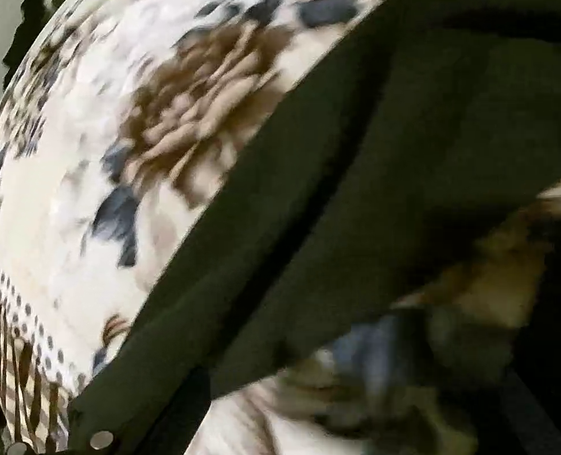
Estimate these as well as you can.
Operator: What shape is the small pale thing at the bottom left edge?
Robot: Round, like a disc
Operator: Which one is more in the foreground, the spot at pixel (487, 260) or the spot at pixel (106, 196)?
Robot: It looks like the spot at pixel (487, 260) is nearer.
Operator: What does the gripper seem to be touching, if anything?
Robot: Possibly the dark cloth; it's unclear
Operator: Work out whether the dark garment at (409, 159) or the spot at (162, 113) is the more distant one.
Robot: The more distant is the spot at (162, 113).
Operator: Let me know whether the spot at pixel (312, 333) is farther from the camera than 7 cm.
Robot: yes
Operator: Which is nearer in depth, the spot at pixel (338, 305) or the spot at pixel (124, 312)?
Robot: The spot at pixel (338, 305) is closer.
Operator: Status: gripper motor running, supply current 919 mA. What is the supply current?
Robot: The supply current is 919 mA.
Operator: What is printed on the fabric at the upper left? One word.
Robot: Flower
